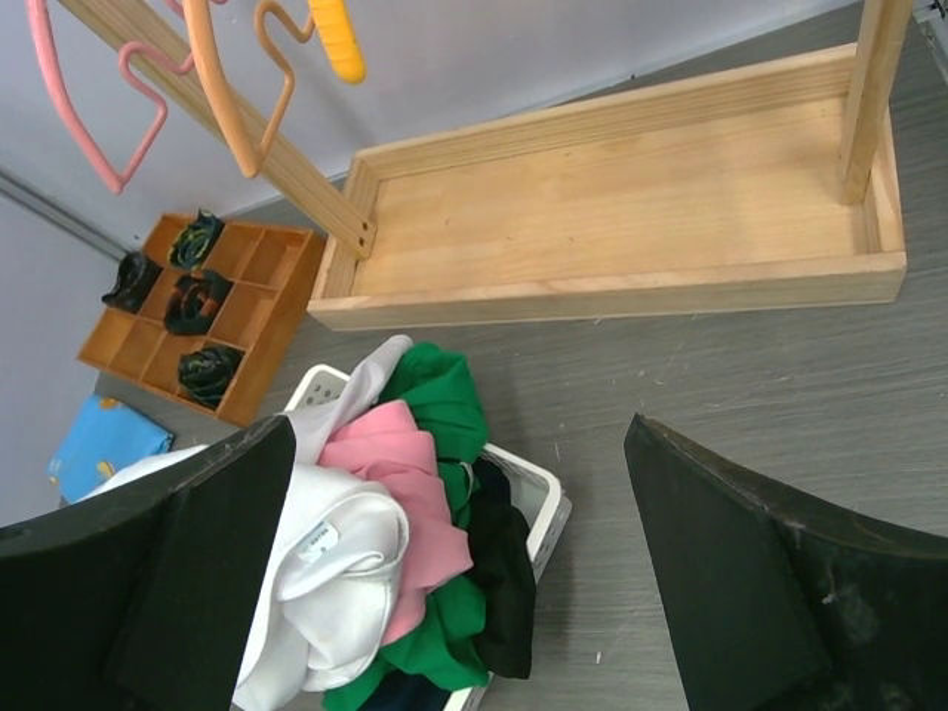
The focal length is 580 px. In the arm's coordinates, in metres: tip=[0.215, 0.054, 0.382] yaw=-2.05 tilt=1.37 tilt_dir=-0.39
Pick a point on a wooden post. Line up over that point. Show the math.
Wooden post: pixel (861, 104)
Spot straight below the gripper: (662, 584)
Offset right in the picture ≈ 0.200 m
Offset up in the picture ≈ 0.296 m
Picture right, in the arm's axes = (cos(yaw), sin(yaw)) = (cos(-2.05), sin(-2.05)) = (-0.461, -0.887)
Picture up, in the arm's axes = (-sin(yaw), cos(yaw)) = (0.887, -0.461)
Move = offset right × picture right + offset up × picture up = 0.200 × (-0.461, -0.887) + 0.296 × (0.887, -0.461) = (0.170, -0.314) m
Goal = tip + move = (0.215, 0.054) + (0.170, -0.314) = (0.385, -0.260) m
Distance to move = √(0.170² + (-0.314)²) = 0.357 m
Lined up before moving (within 0.02 m)? 0.357 ≥ 0.02, so no
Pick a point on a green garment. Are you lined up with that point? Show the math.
Green garment: pixel (433, 381)
Spot straight below the gripper: (662, 584)
Offset right in the picture ≈ -0.142 m
Offset up in the picture ≈ 0.153 m
Picture right, in the arm's axes = (cos(yaw), sin(yaw)) = (cos(-2.05), sin(-2.05)) = (-0.461, -0.887)
Picture up, in the arm's axes = (-sin(yaw), cos(yaw)) = (0.887, -0.461)
Move = offset right × picture right + offset up × picture up = -0.142 × (-0.461, -0.887) + 0.153 × (0.887, -0.461) = (0.201, 0.055) m
Goal = tip + move = (0.215, 0.054) + (0.201, 0.055) = (0.416, 0.109) m
Distance to move = √(0.201² + 0.055²) = 0.208 m
Lined up (within 0.02 m)? 0.208 ≥ 0.02, so no
